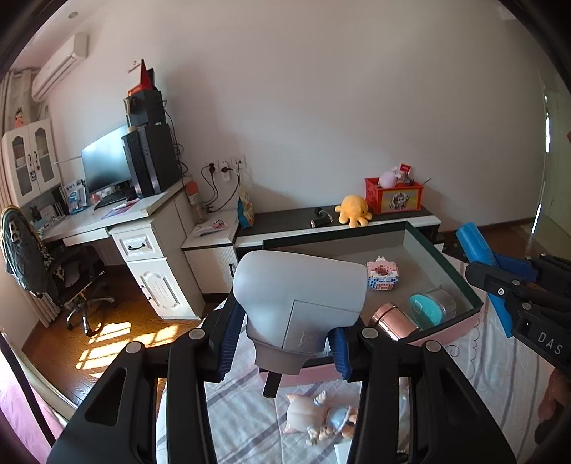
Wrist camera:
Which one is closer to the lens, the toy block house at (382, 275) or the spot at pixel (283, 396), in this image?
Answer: The spot at pixel (283, 396).
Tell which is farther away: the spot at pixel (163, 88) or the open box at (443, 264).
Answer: The spot at pixel (163, 88).
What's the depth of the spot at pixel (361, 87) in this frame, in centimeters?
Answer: 103.2 centimeters.
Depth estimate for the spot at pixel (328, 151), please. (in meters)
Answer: 1.235 meters.
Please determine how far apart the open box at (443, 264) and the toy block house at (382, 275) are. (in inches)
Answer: 4.1 inches.
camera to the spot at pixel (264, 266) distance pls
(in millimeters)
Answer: 87 millimeters.
